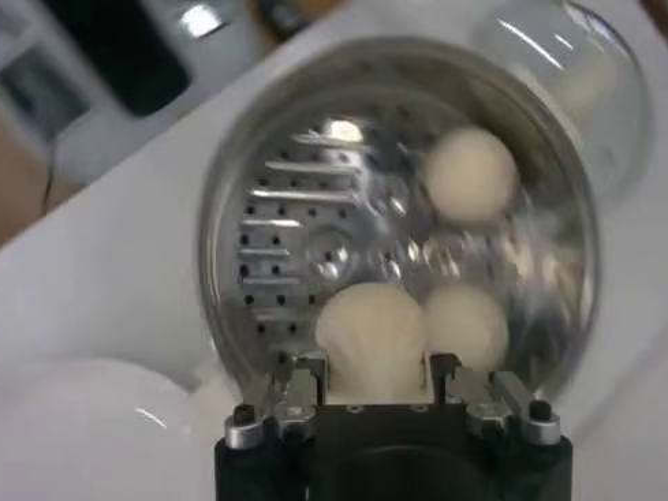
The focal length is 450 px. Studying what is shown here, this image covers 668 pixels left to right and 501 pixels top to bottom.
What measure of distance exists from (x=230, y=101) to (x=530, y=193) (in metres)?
0.341

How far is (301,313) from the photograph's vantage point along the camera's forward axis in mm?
360

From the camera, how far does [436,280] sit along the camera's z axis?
1.249ft

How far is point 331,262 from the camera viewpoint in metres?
0.370

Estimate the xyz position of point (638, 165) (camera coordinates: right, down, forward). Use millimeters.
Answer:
(415, -115, 591)

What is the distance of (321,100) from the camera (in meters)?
0.367

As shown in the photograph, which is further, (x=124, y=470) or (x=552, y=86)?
(x=552, y=86)

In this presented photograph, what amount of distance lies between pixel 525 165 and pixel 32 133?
3.189ft

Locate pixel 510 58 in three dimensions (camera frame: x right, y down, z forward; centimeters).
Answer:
(23.0, -25.1, 57.9)

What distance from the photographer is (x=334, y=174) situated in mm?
375

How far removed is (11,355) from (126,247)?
0.149 metres

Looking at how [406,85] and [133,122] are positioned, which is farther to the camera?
[133,122]

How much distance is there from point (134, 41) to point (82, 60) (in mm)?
140

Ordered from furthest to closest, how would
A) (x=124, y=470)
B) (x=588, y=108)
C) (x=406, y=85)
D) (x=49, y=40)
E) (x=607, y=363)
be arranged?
(x=49, y=40) → (x=607, y=363) → (x=588, y=108) → (x=124, y=470) → (x=406, y=85)

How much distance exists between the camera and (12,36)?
94.0 cm

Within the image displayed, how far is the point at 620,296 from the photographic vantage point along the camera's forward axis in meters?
0.578

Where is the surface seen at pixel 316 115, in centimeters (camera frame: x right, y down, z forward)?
(-1.4, -11.0, 37.0)

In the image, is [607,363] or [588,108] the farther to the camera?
[607,363]

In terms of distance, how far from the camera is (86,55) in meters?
0.888

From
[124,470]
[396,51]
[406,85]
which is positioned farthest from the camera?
[124,470]

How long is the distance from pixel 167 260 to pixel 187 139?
13.4cm

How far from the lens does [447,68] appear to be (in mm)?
336

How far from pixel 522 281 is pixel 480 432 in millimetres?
263
